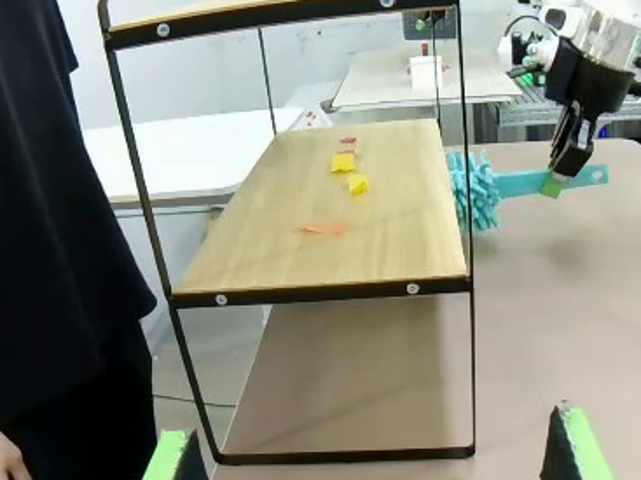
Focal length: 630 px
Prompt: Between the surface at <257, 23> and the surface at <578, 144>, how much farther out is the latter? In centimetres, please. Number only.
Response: 27.0

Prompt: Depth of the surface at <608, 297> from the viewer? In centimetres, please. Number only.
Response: 62.4

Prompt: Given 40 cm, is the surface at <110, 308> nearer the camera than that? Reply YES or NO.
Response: NO

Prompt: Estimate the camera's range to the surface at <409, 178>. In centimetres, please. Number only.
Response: 56.1

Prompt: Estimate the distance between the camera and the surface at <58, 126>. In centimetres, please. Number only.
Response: 65.3

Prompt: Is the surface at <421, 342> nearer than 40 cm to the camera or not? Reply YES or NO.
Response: NO

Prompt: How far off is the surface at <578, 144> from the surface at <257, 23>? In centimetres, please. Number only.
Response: 40.6

